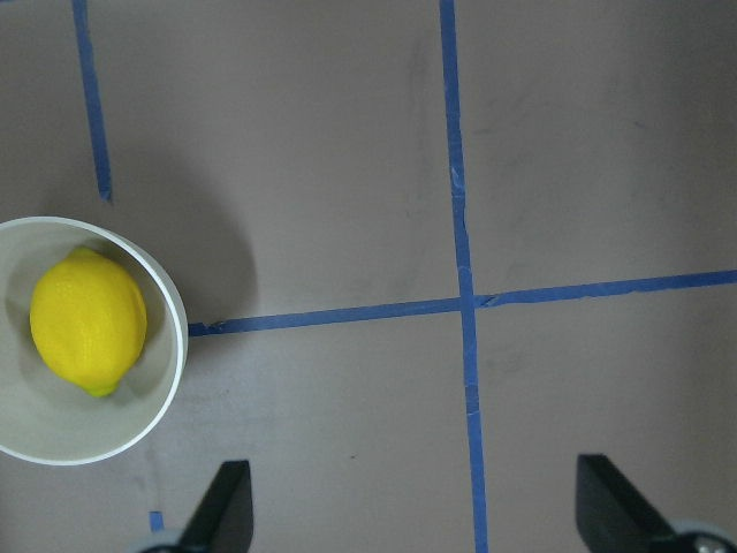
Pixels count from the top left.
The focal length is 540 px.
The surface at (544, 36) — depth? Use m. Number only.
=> 0.361
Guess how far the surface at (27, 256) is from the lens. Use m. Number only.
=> 0.348
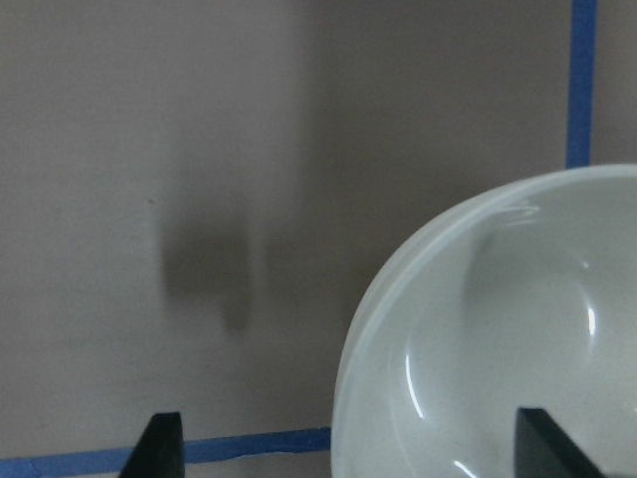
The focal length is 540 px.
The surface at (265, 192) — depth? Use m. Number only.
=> 0.200
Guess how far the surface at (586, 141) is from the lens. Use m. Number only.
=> 0.213
